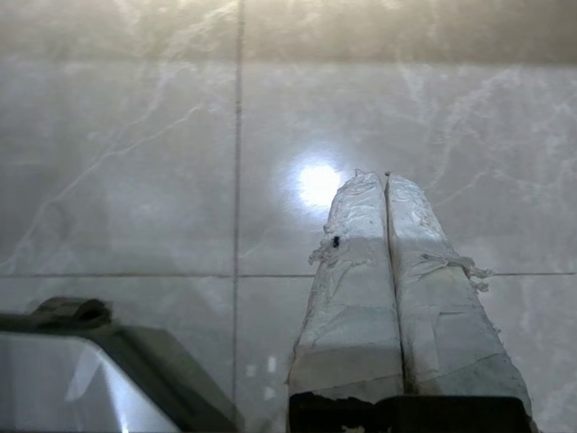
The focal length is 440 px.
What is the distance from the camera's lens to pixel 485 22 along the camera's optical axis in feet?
2.201

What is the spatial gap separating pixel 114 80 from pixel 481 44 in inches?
22.93

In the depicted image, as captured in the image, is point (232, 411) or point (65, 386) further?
point (232, 411)

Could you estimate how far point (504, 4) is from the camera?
67.2 cm

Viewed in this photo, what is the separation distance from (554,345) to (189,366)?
55.0 centimetres

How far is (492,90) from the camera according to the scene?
0.658 meters

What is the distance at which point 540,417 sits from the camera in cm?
62.4

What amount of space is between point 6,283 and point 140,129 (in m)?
0.296

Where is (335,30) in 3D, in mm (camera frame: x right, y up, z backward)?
(76, 295, -687)

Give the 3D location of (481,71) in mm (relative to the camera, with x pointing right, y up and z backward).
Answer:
(311, 233, -663)

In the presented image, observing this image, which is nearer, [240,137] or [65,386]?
[65,386]

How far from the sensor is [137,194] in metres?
0.687

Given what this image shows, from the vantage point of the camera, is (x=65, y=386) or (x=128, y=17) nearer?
(x=65, y=386)

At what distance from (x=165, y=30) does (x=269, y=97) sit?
0.194 metres

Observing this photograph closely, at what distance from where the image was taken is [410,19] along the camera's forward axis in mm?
680

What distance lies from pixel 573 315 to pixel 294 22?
0.634m

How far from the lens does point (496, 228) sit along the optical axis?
637 millimetres

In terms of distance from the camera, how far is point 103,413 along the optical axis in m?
0.421

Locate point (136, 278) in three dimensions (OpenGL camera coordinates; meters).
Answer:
(-0.220, -0.092, -0.676)

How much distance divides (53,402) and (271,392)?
305 millimetres

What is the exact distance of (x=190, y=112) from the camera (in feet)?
2.269
